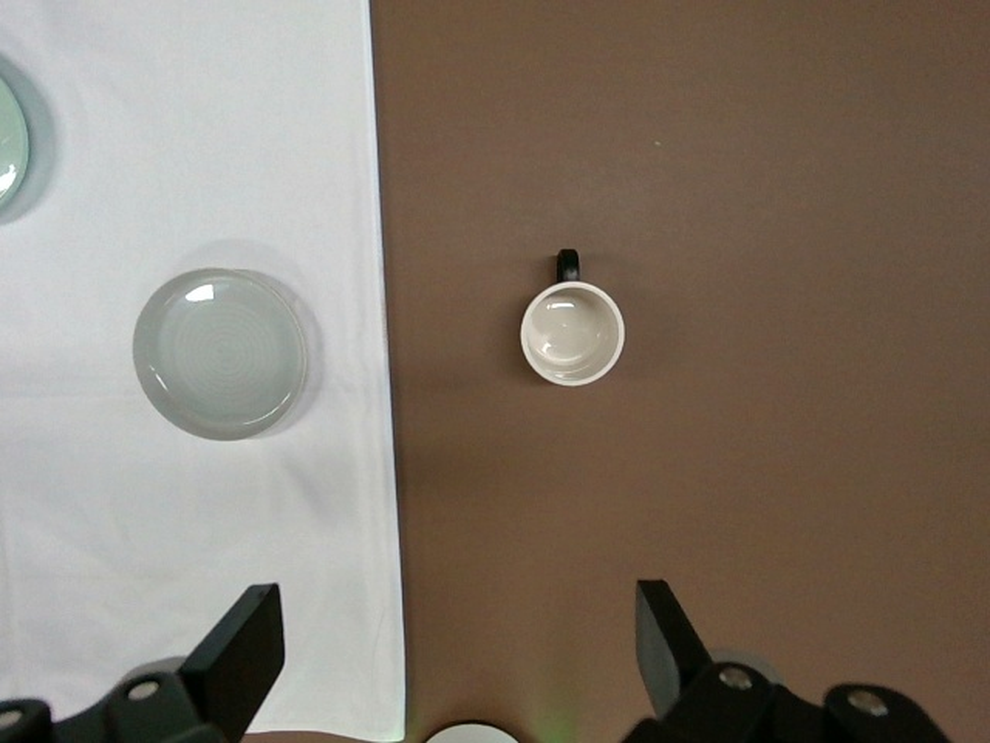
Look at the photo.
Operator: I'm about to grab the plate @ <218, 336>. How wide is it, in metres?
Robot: 0.180 m or so.
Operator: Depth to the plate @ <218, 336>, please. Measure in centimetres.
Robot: Depth: 63.3 cm.
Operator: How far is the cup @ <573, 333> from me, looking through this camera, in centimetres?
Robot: Close to 62.7 cm.
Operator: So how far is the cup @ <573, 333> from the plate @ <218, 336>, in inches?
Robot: Approximately 14.8 in.
